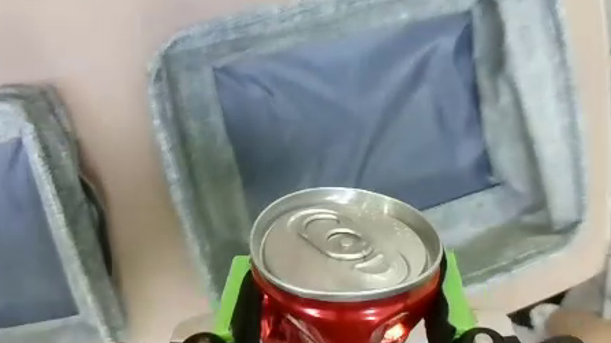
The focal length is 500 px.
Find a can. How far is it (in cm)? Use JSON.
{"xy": [346, 260], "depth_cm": 12.6}
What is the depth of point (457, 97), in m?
0.39
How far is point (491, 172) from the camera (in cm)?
41.3
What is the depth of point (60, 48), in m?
0.33
